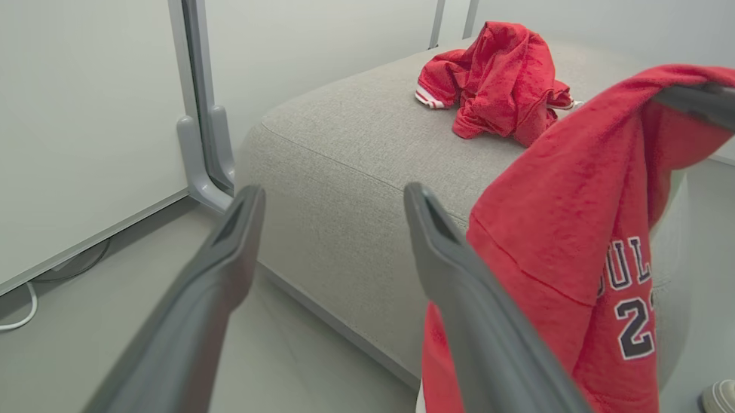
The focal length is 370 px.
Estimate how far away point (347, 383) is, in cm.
55.2
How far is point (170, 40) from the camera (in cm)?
66.3
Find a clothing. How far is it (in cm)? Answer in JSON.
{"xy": [497, 75], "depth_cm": 40.9}
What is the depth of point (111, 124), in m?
0.63
